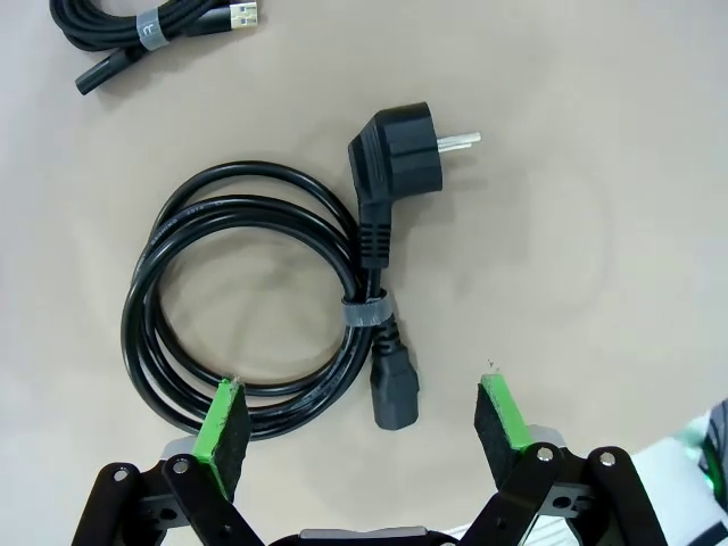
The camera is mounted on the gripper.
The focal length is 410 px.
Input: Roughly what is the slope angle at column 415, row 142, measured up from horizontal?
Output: 6 deg
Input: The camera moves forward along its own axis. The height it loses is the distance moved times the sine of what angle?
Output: 75 deg
